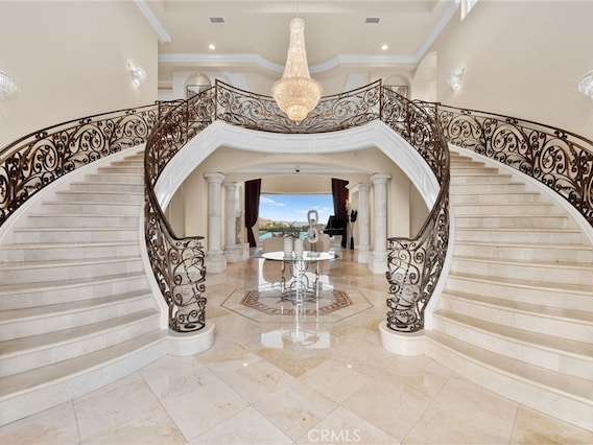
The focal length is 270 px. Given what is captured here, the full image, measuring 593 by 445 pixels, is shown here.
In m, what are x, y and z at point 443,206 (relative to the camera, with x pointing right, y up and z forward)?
(1.58, 0.17, 2.85)

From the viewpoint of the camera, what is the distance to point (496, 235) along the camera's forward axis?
10.4 ft

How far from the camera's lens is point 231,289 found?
5153mm

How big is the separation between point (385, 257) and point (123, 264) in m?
5.54

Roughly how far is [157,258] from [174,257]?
0.22m

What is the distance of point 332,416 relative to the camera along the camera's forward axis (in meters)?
1.80

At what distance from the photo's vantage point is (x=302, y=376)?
2263 millimetres

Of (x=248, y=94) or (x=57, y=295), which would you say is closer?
(x=57, y=295)

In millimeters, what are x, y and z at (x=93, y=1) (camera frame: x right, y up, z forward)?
(-3799, 4136, 5039)

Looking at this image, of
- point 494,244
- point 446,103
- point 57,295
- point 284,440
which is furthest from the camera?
point 446,103

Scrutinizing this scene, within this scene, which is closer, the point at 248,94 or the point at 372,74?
the point at 248,94

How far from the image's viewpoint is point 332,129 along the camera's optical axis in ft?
19.8

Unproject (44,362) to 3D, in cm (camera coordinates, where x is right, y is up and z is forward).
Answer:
(-190, -106, 203)

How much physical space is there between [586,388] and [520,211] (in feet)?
7.92

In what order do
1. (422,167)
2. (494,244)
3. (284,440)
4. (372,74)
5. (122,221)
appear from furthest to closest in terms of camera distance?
(372,74) → (422,167) → (122,221) → (494,244) → (284,440)

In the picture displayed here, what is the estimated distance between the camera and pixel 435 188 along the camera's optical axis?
414 centimetres

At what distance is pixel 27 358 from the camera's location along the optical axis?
6.45 feet

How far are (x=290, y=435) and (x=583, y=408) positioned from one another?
1833 millimetres

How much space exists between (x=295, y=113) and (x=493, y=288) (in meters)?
3.68

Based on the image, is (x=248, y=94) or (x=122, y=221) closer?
(x=122, y=221)

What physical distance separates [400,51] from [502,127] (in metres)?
4.42

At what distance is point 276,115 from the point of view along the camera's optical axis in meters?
6.33

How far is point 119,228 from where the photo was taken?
340 cm
